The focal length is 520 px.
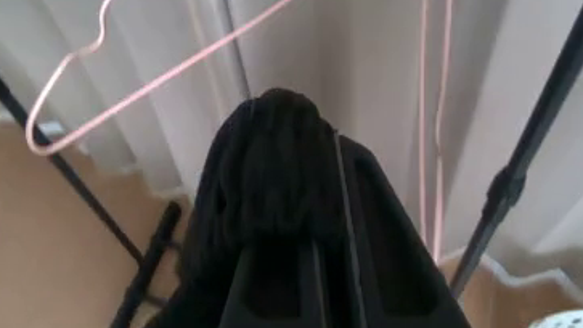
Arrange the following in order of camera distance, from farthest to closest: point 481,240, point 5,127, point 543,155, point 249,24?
point 5,127, point 543,155, point 249,24, point 481,240

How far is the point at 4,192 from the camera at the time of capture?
64.65 inches

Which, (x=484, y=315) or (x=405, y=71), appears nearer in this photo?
(x=405, y=71)

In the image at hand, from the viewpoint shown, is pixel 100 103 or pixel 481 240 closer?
pixel 481 240

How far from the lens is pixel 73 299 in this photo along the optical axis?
1.417 meters

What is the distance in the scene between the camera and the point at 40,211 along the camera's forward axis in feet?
5.218

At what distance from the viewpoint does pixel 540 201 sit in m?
1.032

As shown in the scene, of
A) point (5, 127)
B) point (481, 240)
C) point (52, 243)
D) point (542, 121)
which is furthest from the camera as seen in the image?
point (5, 127)

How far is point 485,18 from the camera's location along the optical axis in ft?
2.295

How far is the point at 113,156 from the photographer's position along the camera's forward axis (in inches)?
60.52

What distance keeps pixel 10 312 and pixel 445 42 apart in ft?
4.339

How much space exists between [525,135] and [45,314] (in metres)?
1.342

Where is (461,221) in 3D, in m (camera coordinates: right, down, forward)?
(0.374, 0.126, 1.154)

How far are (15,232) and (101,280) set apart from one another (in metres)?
0.347

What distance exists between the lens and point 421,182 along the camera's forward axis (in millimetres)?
1130

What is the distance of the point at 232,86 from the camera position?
93.8cm

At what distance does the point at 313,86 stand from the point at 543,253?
2.194 ft

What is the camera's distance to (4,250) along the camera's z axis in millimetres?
1521

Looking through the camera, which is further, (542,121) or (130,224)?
(130,224)

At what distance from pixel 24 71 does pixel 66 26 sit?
31.2 centimetres

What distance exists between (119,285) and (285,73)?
2.770 ft

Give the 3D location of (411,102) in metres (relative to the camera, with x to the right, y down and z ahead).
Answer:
(0.220, -0.113, 0.962)

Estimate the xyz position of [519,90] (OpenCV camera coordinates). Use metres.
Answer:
(0.340, -0.109, 0.786)
